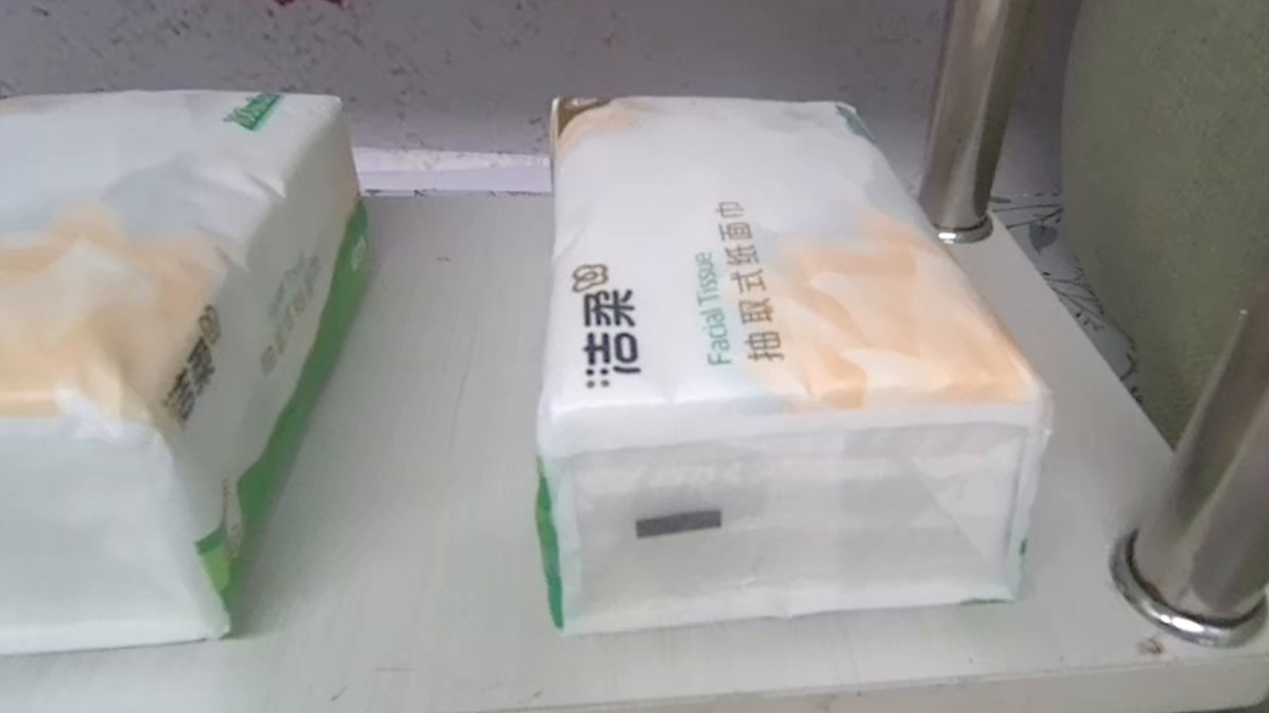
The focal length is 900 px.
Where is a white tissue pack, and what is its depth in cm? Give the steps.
Position in the image: (795, 404)
Endpoints: (544, 366), (1023, 357)
Size in the image = sqrt((1023 - 544)^2 + (366 - 357)^2) = 479 px
Actual size ≈ 8.2 cm
Distance from the camera = focal length * actual size / size in the image = 900 * 8.2 / 479 = 15.4 cm
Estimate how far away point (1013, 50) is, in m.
0.28
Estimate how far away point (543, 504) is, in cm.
15.2
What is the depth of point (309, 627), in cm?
17.3
